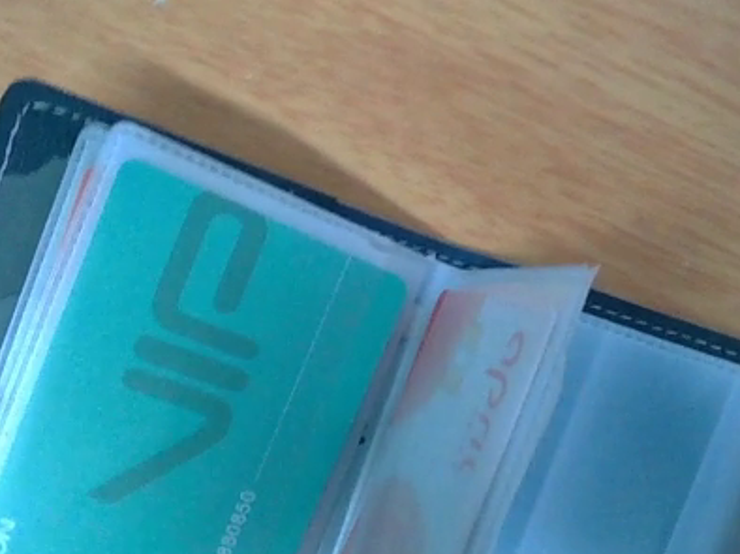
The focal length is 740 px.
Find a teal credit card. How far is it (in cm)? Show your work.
Position in the image: (164, 457)
Edge pixels: (23, 398), (306, 527)
Size in pixels = sqrt((306 - 23)^2 + (527 - 398)^2) = 311 px
Actual size ≈ 5.5 cm
Distance from the camera = focal length * actual size / size in pixels = 740 * 5.5 / 311 = 13.1 cm
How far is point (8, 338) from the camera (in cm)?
11.8
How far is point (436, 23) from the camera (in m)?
0.143
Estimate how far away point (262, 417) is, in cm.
13.0
